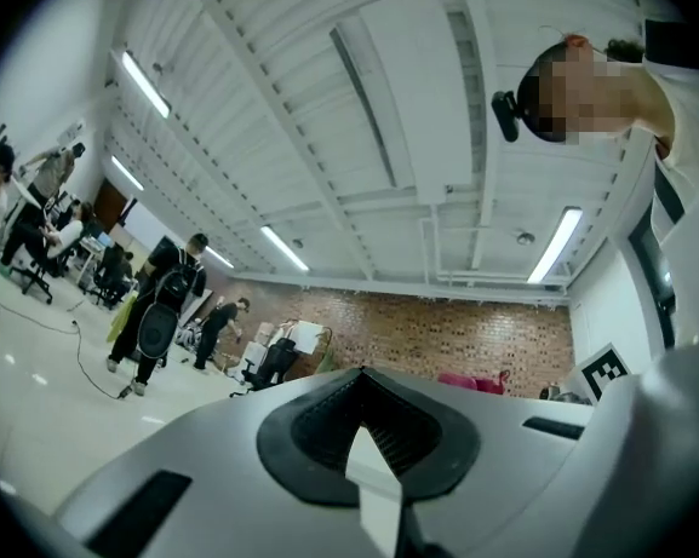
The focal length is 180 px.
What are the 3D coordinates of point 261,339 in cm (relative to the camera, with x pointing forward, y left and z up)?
(360.9, 188.4, -128.8)

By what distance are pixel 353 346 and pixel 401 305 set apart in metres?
1.09

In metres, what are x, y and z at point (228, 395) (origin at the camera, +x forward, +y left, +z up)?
(2.241, 1.849, -1.761)

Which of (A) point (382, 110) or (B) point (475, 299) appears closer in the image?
(A) point (382, 110)

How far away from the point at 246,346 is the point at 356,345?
2.44 m

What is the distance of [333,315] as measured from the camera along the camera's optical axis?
3.50 metres

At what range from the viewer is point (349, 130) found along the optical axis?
1513 millimetres

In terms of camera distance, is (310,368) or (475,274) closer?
(475,274)

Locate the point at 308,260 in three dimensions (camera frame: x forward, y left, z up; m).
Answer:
(4.147, 0.945, 0.417)

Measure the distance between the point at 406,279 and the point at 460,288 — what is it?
101.3 cm

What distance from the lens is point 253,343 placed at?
138.59 inches

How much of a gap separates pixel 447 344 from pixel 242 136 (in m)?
4.01

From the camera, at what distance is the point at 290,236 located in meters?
3.53

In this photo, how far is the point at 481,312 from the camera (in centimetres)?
243.9

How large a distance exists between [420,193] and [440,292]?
1.86 metres

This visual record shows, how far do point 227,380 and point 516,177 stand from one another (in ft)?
16.93

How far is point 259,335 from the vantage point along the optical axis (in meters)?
3.63

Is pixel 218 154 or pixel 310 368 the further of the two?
pixel 310 368

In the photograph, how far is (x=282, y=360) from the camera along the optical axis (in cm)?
243.4

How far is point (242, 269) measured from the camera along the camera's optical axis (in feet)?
19.08

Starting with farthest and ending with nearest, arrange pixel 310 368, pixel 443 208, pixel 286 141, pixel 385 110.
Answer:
pixel 310 368 → pixel 443 208 → pixel 286 141 → pixel 385 110

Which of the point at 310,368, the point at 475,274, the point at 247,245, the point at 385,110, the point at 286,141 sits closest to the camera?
the point at 385,110

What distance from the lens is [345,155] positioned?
1781mm
